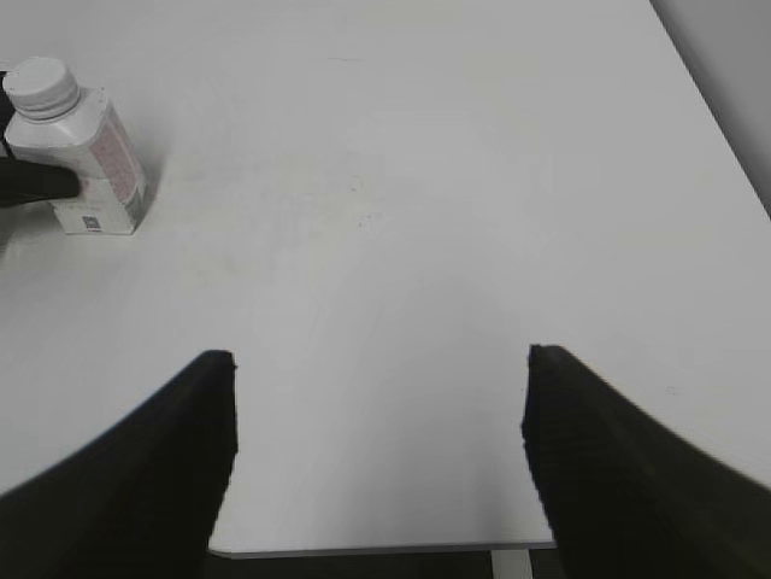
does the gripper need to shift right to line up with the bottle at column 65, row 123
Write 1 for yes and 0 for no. 0
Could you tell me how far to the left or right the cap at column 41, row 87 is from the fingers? 20.0 cm left
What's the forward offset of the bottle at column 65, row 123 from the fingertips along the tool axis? roughly 28.5 cm
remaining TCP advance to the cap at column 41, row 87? roughly 27.8 cm
